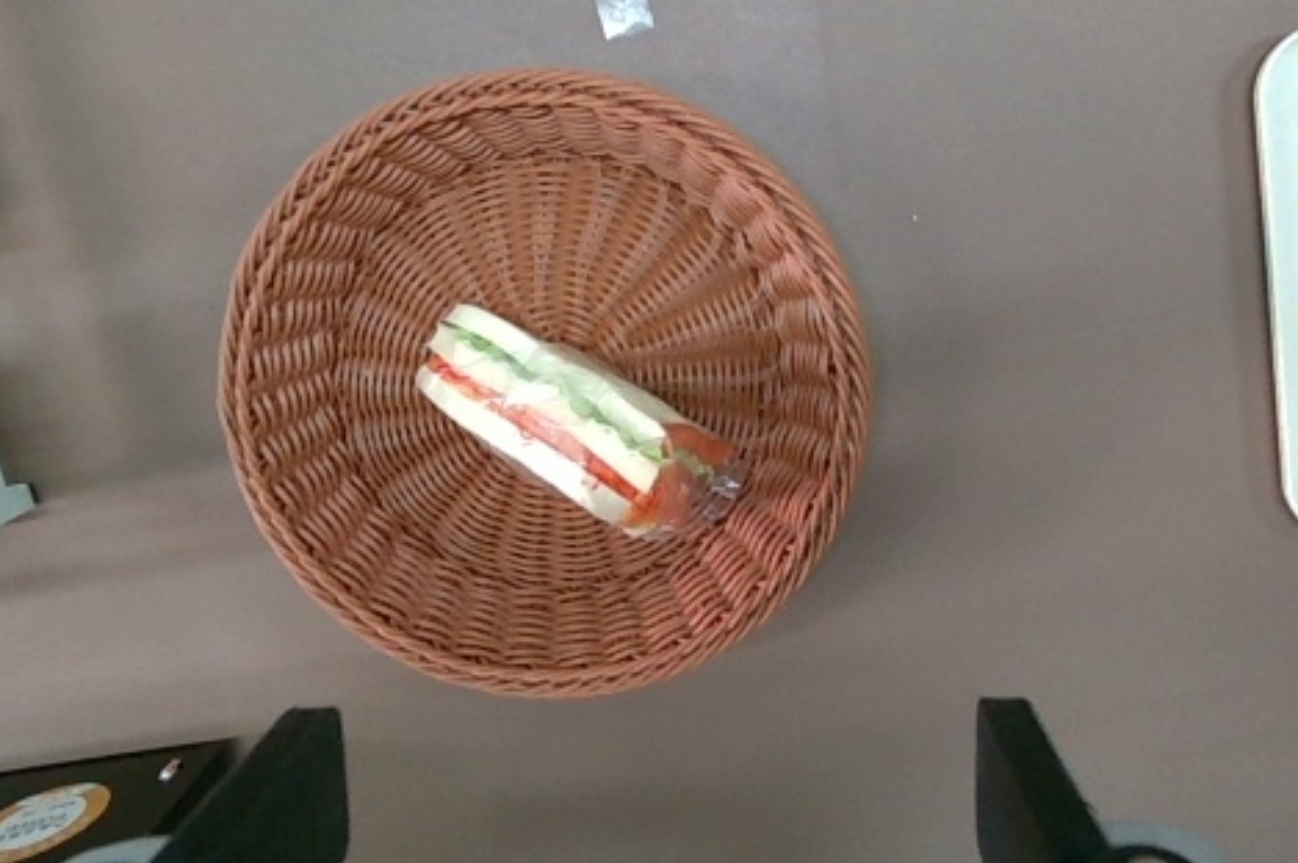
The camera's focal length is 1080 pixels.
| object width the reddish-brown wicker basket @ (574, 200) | 29.3 cm |
